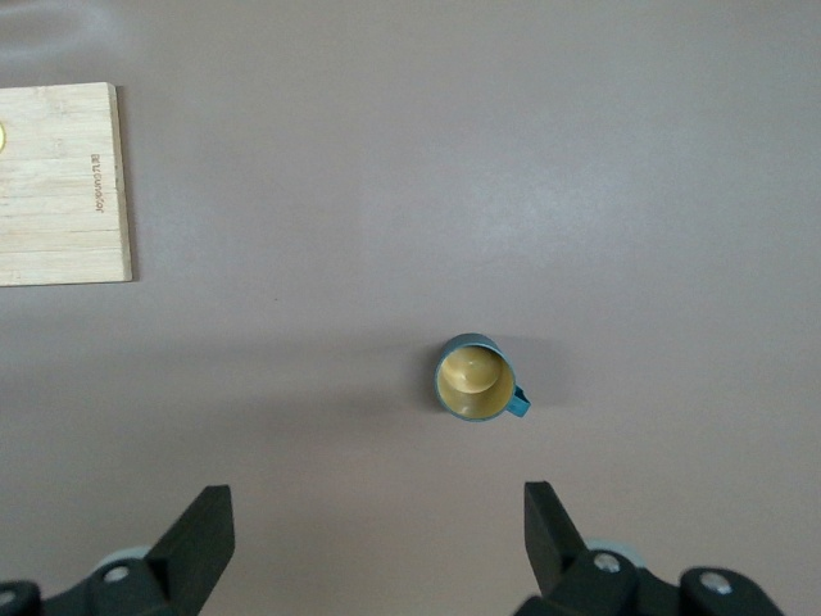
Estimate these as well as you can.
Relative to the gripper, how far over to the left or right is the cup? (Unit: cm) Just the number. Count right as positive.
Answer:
9
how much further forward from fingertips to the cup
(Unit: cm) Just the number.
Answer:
43
